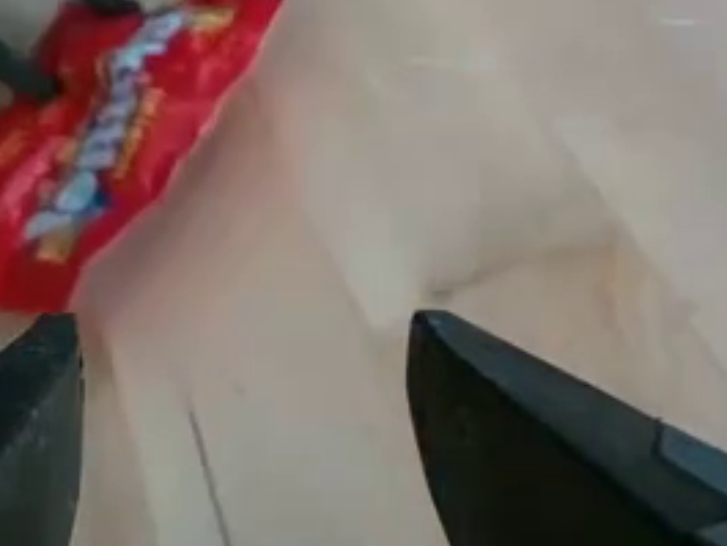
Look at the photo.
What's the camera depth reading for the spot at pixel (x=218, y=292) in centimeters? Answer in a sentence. Measured from the camera, the spot at pixel (x=218, y=292) is 16.4 centimeters away.
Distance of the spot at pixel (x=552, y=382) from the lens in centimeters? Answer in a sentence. Relative to the camera, the spot at pixel (x=552, y=382) sits at a depth of 9.4 centimeters.
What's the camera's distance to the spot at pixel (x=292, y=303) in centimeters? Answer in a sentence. Relative to the camera, the spot at pixel (x=292, y=303) sits at a depth of 16.0 centimeters.
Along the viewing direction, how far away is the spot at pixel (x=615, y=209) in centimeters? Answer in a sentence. In camera coordinates, the spot at pixel (x=615, y=209) has a depth of 15.4 centimeters.
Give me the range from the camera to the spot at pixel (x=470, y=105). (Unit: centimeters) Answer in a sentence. The camera sees the spot at pixel (x=470, y=105) at a depth of 16.8 centimeters.
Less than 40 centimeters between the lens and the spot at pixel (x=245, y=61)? Yes
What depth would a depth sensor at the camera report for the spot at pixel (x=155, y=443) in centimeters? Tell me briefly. The depth at the spot at pixel (x=155, y=443) is 15.5 centimeters.
